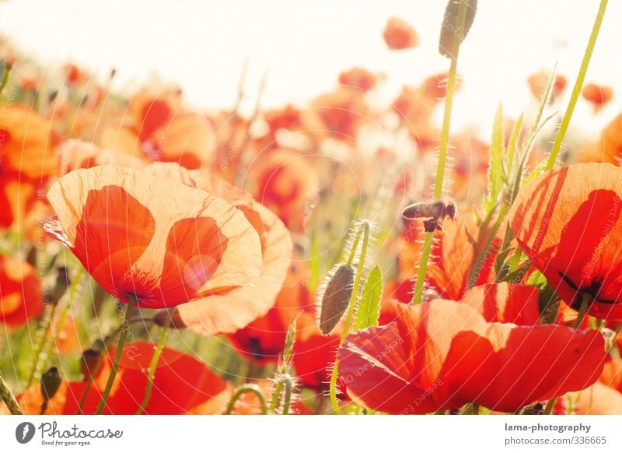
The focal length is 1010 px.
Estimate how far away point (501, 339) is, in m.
0.26
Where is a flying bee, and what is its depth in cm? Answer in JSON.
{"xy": [430, 213], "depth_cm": 27.9}
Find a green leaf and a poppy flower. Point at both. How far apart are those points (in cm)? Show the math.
Green leaf: at (495, 163), depth: about 28.1 cm
Poppy flower: at (465, 360), depth: about 26.4 cm
Gap across the image: about 5.4 cm
Depth gap = 28.1 - 26.4 = 1.7 cm
Total distance = sqrt(gap across the image^2 + depth gap^2) = sqrt(5.4^2 + 1.7^2) = 5.7 cm
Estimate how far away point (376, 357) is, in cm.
26.3
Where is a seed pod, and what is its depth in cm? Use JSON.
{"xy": [335, 296], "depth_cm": 28.3}
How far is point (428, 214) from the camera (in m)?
0.28
